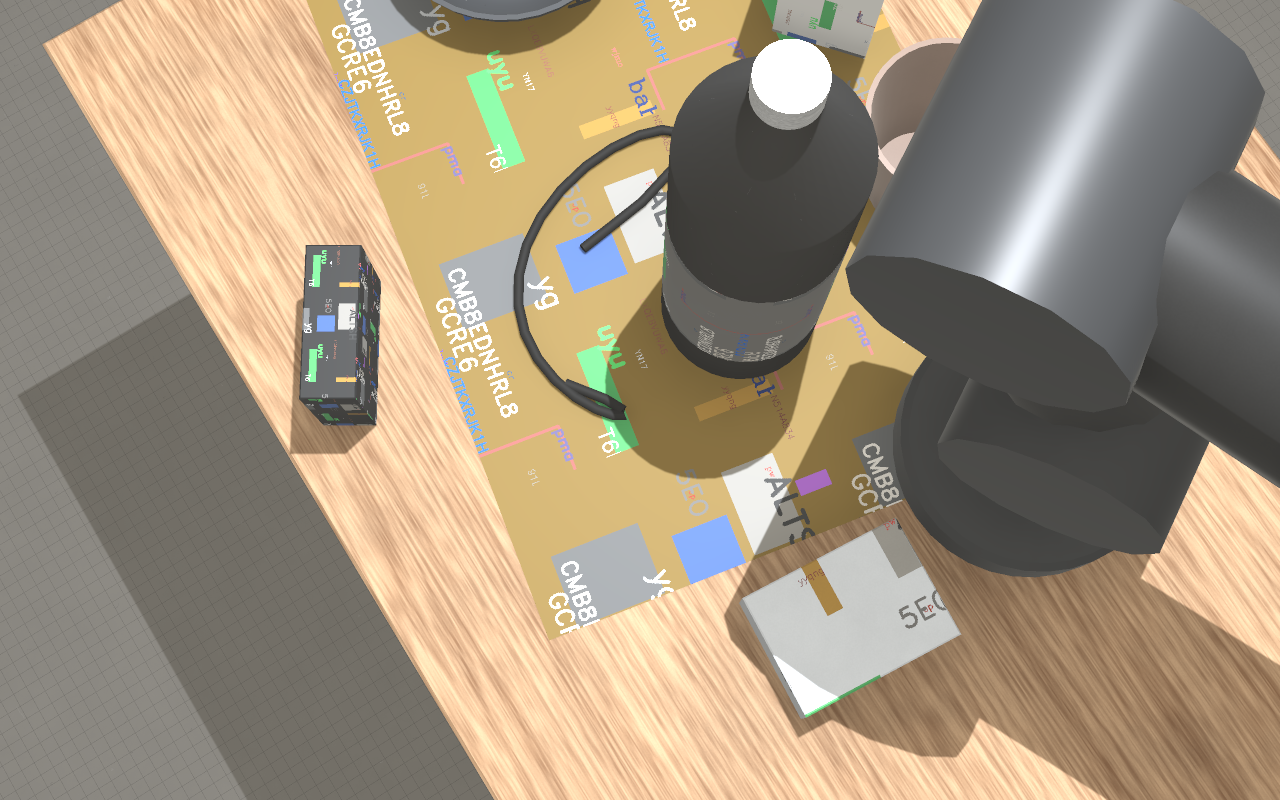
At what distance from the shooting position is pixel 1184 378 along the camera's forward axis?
56.1 centimetres

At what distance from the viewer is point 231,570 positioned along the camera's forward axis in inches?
65.53

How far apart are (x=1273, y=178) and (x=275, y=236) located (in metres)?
0.568

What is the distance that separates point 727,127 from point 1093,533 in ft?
0.864

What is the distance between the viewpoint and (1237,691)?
34.26 inches

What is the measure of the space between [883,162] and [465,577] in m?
0.311

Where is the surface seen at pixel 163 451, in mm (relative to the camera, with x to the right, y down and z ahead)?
(-493, 53, 1691)

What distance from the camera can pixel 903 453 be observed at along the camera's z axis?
865 millimetres

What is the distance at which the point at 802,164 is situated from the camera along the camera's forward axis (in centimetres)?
64.3

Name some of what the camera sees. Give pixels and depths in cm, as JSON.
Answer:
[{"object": "box", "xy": [340, 335], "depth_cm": 83.9}]

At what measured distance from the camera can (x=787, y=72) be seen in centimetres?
61.1

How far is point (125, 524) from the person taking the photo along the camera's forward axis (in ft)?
5.493

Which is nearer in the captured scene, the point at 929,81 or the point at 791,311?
the point at 791,311

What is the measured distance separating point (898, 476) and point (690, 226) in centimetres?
25.0

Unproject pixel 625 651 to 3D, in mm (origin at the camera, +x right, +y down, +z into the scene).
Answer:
(-8, 134, 874)

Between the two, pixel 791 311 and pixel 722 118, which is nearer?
pixel 722 118

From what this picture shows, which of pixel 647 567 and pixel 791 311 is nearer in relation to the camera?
pixel 791 311

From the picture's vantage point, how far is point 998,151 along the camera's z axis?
0.544m
